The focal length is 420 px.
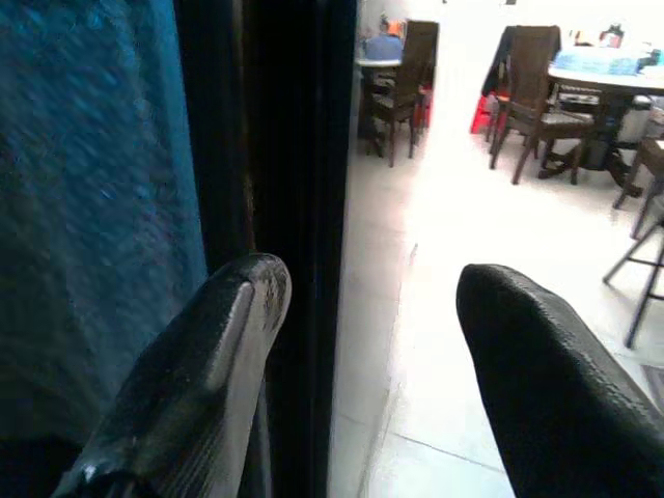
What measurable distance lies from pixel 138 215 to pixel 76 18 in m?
0.094

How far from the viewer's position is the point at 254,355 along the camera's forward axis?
2.95 inches

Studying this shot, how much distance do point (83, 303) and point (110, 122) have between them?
0.124m

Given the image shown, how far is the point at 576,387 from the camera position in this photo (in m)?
0.060

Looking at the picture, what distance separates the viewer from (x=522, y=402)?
7.2cm

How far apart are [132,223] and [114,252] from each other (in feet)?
0.080

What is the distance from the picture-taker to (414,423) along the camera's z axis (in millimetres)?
1080

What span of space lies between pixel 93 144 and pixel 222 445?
0.196 metres

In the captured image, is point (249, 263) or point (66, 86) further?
point (66, 86)

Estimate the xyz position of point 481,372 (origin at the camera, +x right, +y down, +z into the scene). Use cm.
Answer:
(3.3, 2.7, 9.0)

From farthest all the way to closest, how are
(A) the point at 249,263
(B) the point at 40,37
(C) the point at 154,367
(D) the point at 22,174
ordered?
(D) the point at 22,174 > (B) the point at 40,37 > (A) the point at 249,263 > (C) the point at 154,367

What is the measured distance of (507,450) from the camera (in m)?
0.076

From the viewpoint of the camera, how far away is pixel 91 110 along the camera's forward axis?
0.199 meters

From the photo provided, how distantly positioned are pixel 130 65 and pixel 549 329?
0.644 ft

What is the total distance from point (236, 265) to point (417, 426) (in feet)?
3.666

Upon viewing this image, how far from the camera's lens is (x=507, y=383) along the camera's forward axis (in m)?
0.077

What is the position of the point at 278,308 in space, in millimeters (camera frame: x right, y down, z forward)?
(-12, 15, 98)

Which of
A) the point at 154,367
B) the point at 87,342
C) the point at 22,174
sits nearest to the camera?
the point at 154,367

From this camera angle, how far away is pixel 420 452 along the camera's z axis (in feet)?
3.305

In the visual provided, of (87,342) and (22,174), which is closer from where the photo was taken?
(22,174)

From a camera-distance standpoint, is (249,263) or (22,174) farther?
(22,174)

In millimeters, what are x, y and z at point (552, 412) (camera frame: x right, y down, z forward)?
(34, 25, 64)

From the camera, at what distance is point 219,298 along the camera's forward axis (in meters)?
0.073
